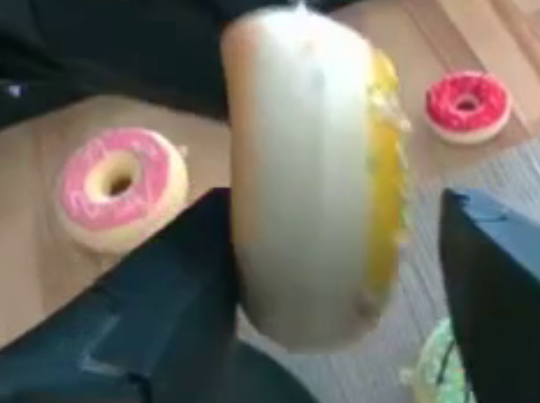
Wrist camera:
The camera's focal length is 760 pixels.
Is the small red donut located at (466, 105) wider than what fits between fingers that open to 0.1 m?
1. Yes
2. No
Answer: 2
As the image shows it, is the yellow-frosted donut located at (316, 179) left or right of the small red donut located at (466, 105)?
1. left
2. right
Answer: 1
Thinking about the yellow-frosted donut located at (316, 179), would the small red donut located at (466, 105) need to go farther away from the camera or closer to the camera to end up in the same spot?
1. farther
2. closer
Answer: 2
